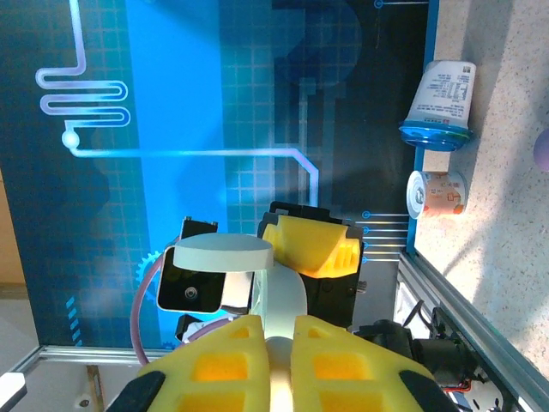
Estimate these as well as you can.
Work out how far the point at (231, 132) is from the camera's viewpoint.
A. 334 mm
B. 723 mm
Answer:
B.
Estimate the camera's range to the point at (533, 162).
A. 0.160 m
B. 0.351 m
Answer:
B.
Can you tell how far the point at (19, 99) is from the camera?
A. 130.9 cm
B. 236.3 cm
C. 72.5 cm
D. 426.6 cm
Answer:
C.
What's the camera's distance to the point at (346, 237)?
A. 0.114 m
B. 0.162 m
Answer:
B.
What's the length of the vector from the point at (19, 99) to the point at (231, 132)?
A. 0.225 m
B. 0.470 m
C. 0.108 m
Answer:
B.
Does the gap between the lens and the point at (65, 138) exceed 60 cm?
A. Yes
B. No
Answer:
A.
